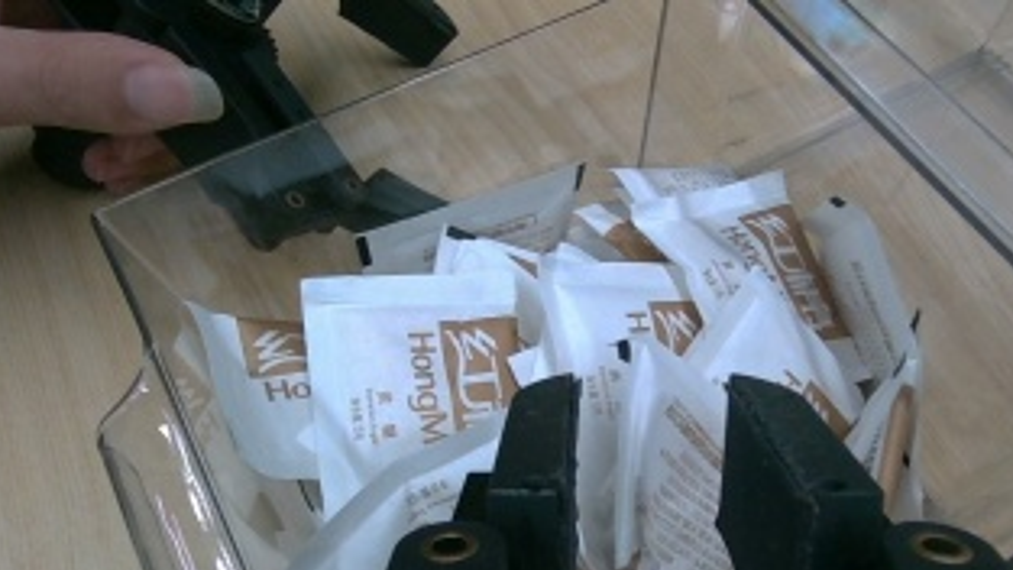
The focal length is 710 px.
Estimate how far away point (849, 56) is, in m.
0.15
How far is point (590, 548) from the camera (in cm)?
14.2
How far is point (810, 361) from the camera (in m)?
0.17
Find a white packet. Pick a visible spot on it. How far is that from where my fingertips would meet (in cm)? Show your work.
Where the fingertips would meet: at (646, 429), depth ≈ 11.2 cm
White packet: at (409, 331), depth ≈ 16.3 cm
Ahead = object depth − fingertip depth = 16.3 − 11.2 = 5.1 cm
Right of the fingertips ≈ -5.1 cm
Down from the fingertips ≈ -1.9 cm
Distance = √(ahead² + right² + down²) = √(5.1² + (-5.1)² + (-1.9)²) = 7.5 cm
